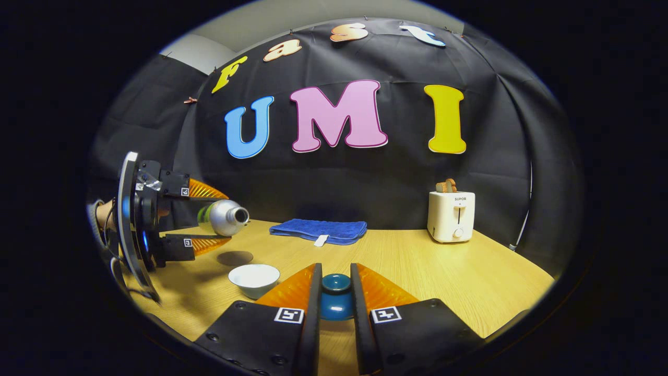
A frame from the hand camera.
The open white cup seen at (254, 278) and the point at (452, 128) differ in depth, and the closer of them is the open white cup seen at (254, 278).
The open white cup seen at (254, 278) and the table seen at (449, 271) sit about 35 cm from each other.
The table seen at (449, 271) is at a depth of 24 cm.
distance from the point at (452, 128) to the point at (425, 155) is roughly 17 cm
The depth at the point at (217, 102) is 76 cm.
